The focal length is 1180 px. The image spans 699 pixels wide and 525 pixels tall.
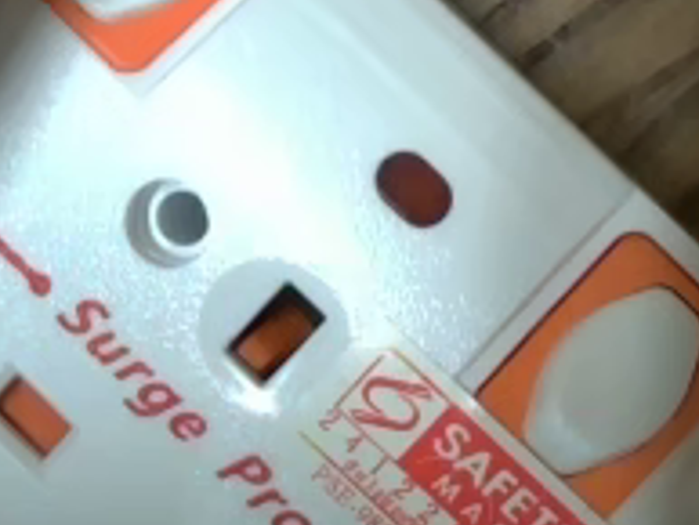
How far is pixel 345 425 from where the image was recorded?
0.329 ft

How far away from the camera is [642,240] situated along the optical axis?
0.100m

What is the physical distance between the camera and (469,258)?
98mm

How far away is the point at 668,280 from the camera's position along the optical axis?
0.099m

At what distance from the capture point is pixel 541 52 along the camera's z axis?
119 millimetres

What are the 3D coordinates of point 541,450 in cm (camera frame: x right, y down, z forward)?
(1.6, 1.6, 9.8)

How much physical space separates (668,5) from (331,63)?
3.8cm

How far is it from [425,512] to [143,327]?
0.029 m

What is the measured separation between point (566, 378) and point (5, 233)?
50 millimetres

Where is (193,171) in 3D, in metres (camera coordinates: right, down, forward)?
(-0.013, -0.008, 0.101)

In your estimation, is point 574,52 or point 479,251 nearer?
point 479,251

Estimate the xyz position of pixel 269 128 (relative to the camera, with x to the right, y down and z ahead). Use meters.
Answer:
(-0.007, -0.011, 0.100)

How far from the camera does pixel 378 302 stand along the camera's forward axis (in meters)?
0.099

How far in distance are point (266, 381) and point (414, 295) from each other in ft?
0.049

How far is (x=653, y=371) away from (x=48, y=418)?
0.175ft

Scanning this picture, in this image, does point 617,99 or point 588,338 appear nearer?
point 588,338

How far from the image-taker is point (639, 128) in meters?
0.118

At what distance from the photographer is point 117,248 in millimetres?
103

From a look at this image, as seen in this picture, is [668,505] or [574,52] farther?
[574,52]

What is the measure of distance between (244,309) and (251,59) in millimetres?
21

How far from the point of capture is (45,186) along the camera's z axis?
0.103 meters
